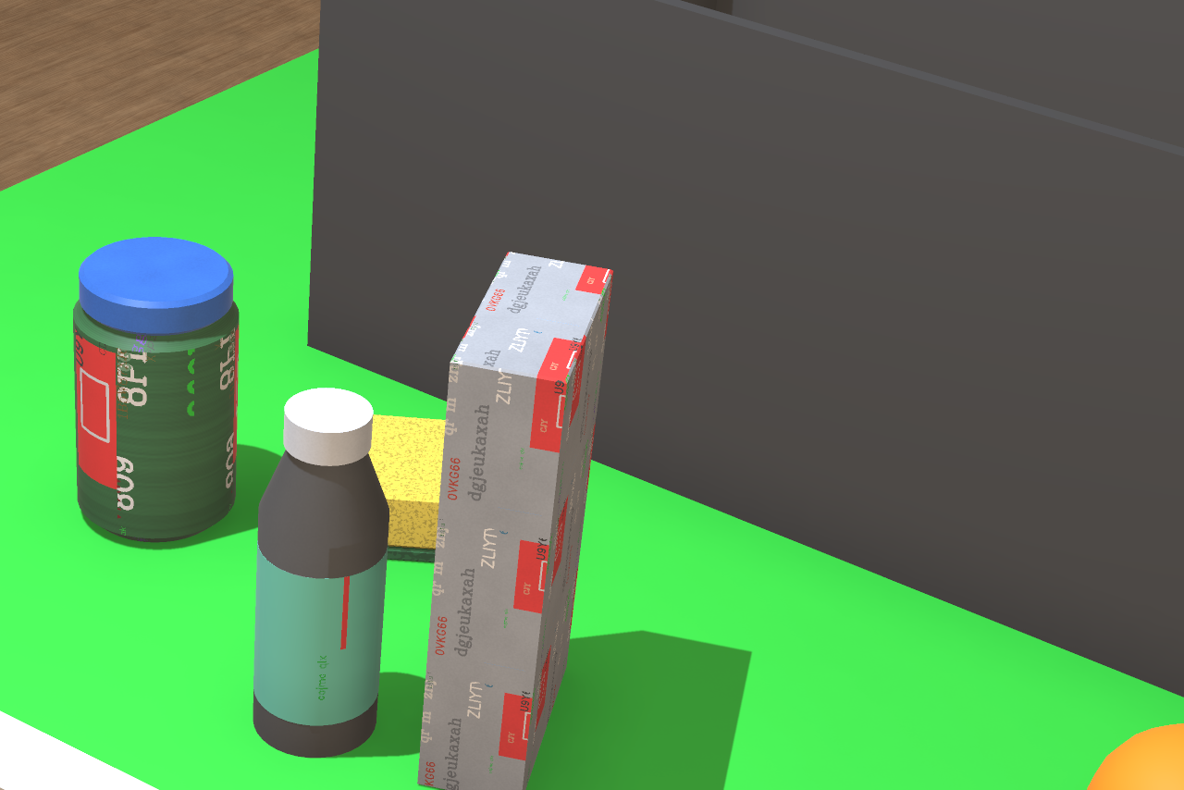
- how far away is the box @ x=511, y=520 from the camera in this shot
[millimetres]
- Around 694 mm.
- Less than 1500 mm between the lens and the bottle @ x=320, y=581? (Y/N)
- Y.
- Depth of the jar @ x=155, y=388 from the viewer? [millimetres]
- Around 827 mm.
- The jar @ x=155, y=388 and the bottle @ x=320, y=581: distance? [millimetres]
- Around 144 mm.
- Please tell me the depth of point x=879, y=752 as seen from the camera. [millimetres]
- Around 799 mm.
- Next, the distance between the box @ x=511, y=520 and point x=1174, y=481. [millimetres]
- Around 278 mm.
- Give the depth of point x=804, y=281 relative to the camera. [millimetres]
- Around 865 mm.
